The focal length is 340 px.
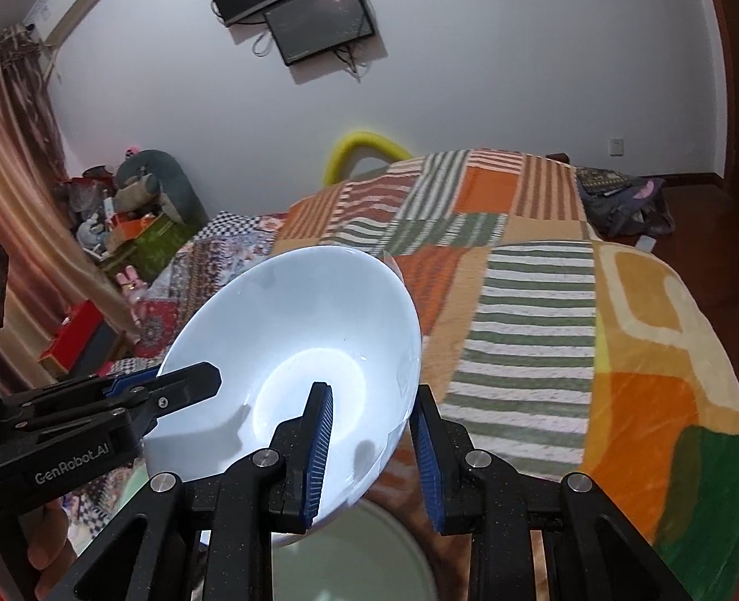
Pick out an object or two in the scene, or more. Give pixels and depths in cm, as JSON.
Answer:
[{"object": "dark screen", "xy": [321, 22], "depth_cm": 98.8}]

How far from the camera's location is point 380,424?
0.449 ft

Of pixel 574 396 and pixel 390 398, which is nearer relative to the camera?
pixel 390 398

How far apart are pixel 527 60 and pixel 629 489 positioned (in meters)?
1.541

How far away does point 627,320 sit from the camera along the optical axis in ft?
0.835

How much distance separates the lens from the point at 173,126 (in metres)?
1.351

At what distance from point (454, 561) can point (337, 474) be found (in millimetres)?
125

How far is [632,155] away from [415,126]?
3.760 feet

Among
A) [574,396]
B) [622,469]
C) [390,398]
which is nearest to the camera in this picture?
[390,398]

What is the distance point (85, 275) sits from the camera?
4.235 ft

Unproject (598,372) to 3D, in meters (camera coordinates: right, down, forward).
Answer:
(0.192, 0.058, 0.232)

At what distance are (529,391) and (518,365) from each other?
29 mm

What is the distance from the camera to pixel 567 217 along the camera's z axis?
0.476 meters

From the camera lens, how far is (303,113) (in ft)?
4.367

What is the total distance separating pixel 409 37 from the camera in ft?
3.517

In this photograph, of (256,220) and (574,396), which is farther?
(256,220)

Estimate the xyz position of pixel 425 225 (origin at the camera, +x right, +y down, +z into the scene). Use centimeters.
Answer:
(9.7, -13.1, 57.7)

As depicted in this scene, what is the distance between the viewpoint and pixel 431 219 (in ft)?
1.931
